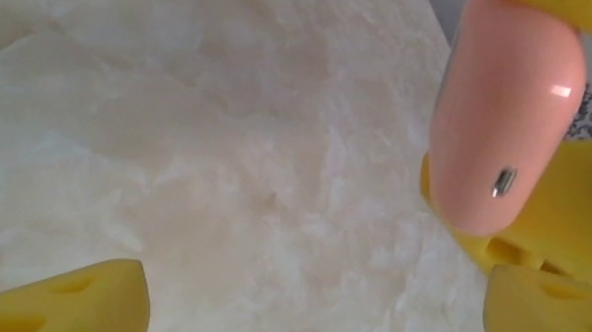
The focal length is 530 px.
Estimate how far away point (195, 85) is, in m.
0.27
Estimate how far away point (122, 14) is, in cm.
24.7
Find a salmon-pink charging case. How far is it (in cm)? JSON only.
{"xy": [512, 89], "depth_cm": 9.8}
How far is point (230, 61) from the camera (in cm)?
29.4
